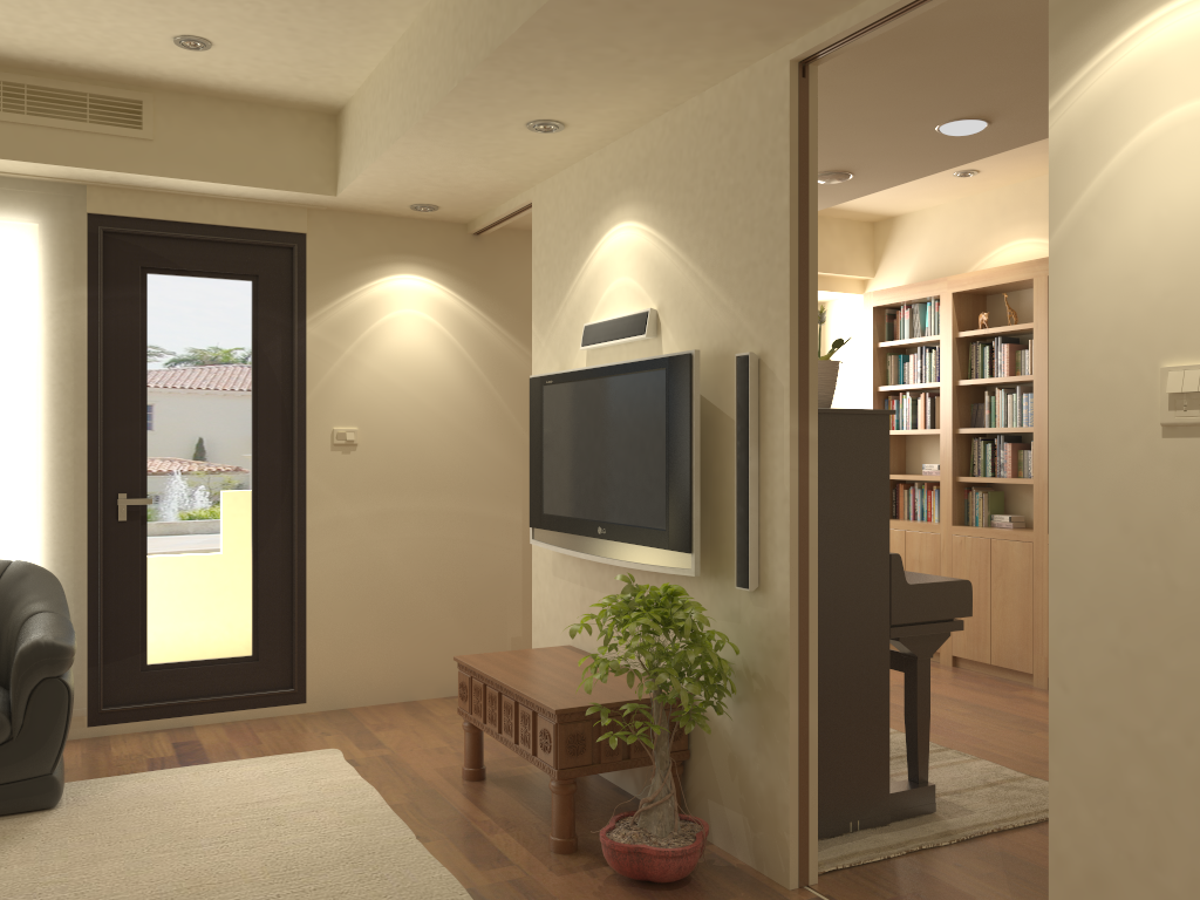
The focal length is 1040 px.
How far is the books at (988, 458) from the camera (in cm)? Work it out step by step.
Opposite edges: (988, 441), (987, 476)
Actual size ≈ 22.0 cm
Size in pixels = √((988 − 987)² + (476 − 441)²) = 35 px
Distance from the camera = focal length × actual size / size in pixels = 1040 × 22.0 / 35 = 653.7 cm
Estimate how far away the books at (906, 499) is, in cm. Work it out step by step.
Opposite edges: (907, 484), (907, 520)
Actual size ≈ 25.0 cm
Size in pixels = 520 − 484 = 36 px
Distance from the camera = focal length × actual size / size in pixels = 1040 × 25.0 / 36 = 722.2 cm
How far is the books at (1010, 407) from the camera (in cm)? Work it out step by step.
Opposite edges: (1011, 393), (1010, 427)
Actual size ≈ 20.7 cm
Size in pixels = √((1011 − 1010)² + (427 − 393)²) = 34 px
Distance from the camera = focal length × actual size / size in pixels = 1040 × 20.7 / 34 = 633.2 cm
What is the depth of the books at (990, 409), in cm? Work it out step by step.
Opposite edges: (988, 391), (988, 427)
Actual size ≈ 22.2 cm
Size in pixels = 427 − 391 = 36 px
Distance from the camera = focal length × actual size / size in pixels = 1040 × 22.2 / 36 = 641.3 cm
